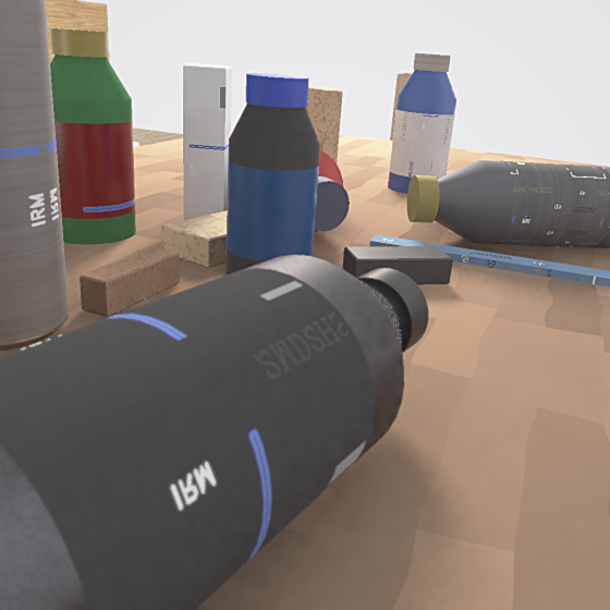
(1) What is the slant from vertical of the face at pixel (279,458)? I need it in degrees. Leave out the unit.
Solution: 18
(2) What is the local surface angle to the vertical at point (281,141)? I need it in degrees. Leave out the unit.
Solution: 26
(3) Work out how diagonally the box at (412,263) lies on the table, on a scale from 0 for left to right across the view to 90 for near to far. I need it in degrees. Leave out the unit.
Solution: 14
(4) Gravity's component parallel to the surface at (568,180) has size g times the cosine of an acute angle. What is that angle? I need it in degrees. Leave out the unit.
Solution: 49
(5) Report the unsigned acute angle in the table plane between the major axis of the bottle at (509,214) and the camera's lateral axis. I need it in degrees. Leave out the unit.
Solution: 5
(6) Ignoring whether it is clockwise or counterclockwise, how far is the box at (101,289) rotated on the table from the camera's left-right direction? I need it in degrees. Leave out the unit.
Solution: 64
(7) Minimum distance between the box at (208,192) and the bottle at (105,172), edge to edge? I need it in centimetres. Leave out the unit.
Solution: 3
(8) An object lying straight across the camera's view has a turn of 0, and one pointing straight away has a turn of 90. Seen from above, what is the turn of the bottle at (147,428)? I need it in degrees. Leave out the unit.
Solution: 56
